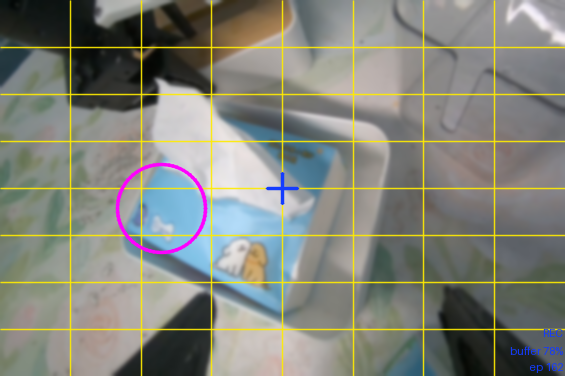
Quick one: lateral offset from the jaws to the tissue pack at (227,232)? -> left: 6 cm
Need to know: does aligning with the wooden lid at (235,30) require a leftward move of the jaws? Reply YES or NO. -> YES
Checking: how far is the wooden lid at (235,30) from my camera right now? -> 23 cm
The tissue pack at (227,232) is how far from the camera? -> 17 cm
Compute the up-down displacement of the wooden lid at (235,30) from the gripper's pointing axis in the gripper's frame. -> up: 7 cm
